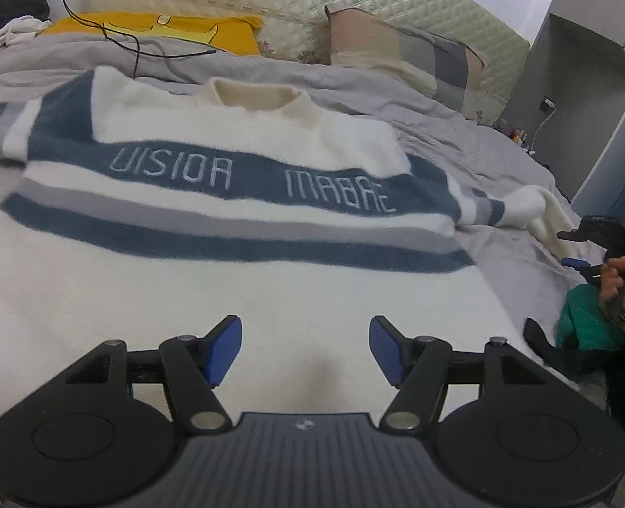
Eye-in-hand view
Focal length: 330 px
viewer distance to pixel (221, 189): 11.9 in
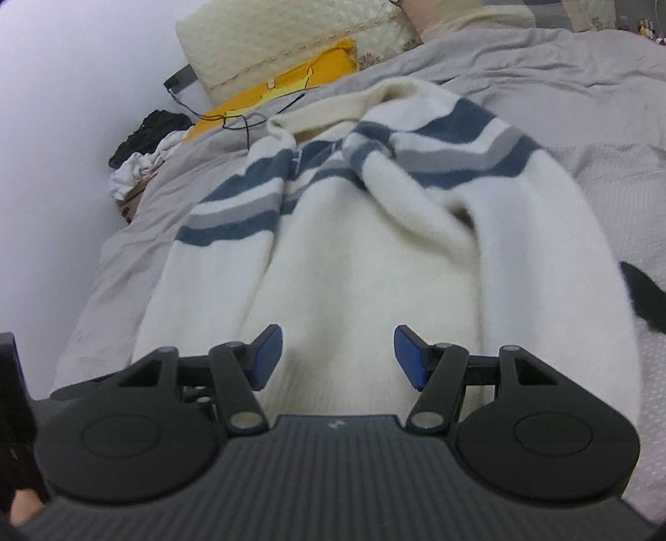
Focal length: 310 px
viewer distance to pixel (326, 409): 7.4 in
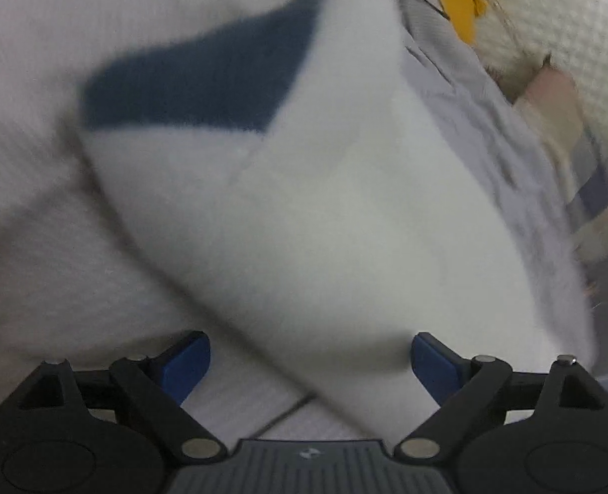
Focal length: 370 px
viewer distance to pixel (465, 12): 25.9 in
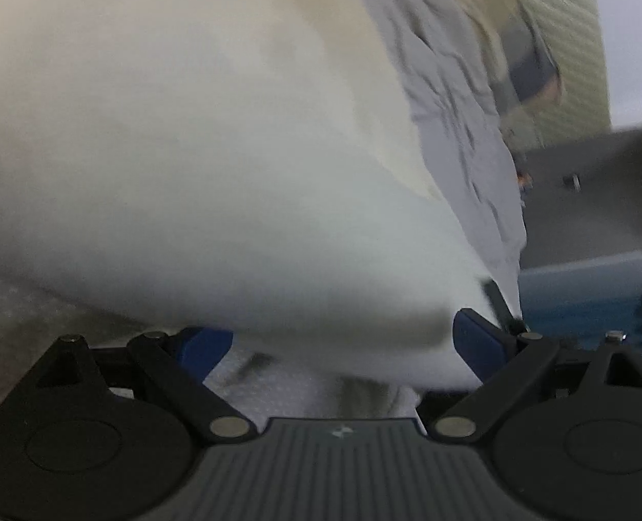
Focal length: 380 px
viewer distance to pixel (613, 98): 46.1 in
